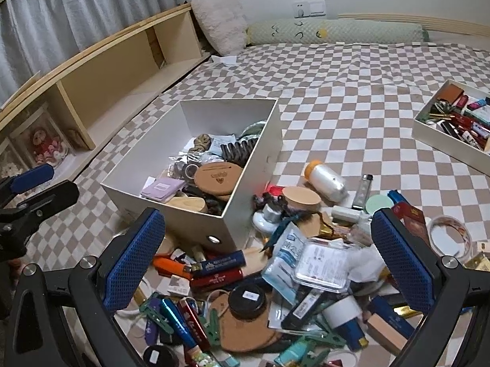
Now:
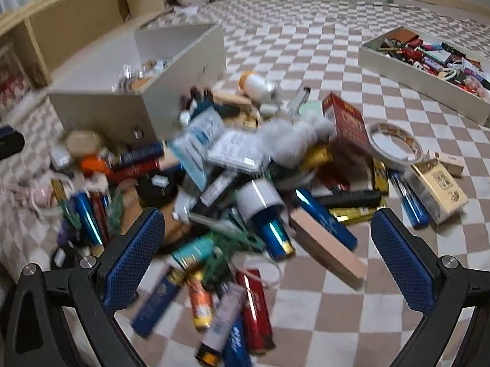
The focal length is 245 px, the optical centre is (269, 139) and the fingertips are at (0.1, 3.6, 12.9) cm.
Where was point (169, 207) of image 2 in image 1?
[262, 317]
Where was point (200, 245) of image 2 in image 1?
[295, 349]
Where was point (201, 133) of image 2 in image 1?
[286, 253]
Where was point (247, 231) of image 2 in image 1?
[332, 333]
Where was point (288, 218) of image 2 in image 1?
[362, 317]
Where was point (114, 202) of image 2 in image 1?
[207, 315]
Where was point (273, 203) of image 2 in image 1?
[356, 316]
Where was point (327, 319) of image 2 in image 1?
out of view
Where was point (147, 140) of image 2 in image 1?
[226, 248]
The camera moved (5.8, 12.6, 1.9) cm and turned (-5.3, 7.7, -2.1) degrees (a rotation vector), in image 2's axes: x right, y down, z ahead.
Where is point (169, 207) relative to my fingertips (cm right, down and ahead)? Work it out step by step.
Same point in image 1: (262, 317)
Lens distortion: too large to triangulate
Depth by eye ≈ 24.7 cm
Right of the camera ≈ -11.1 cm
Down from the camera ≈ 7.5 cm
Offset = (right, down, depth) - fingertips = (-11.1, 7.5, 24.7) - (0.1, 3.6, 12.9) = (-11.2, 3.9, 11.8) cm
Between the fingers? no
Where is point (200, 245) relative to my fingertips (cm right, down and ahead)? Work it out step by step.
Same point in image 1: (295, 349)
Lens distortion: too large to triangulate
Depth by eye ≈ 21.0 cm
Right of the camera ≈ -6.5 cm
Down from the camera ≈ 10.1 cm
Offset = (right, down, depth) - fingertips = (-6.5, 10.1, 21.0) - (0.1, 3.6, 12.9) = (-6.6, 6.5, 8.1) cm
Between the fingers? no
